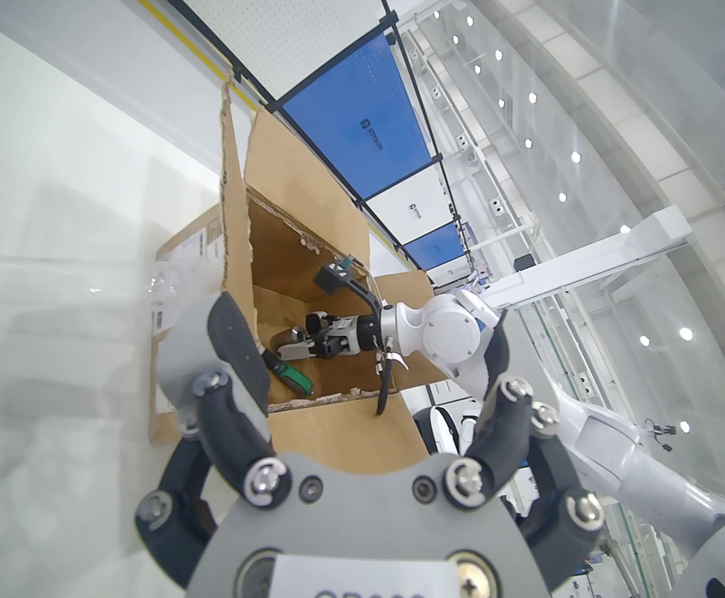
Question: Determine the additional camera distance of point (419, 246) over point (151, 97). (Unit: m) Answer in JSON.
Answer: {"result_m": 3.09}

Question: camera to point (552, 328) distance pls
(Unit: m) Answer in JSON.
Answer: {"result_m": 6.06}

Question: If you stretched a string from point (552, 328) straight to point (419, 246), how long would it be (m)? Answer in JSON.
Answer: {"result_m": 4.11}

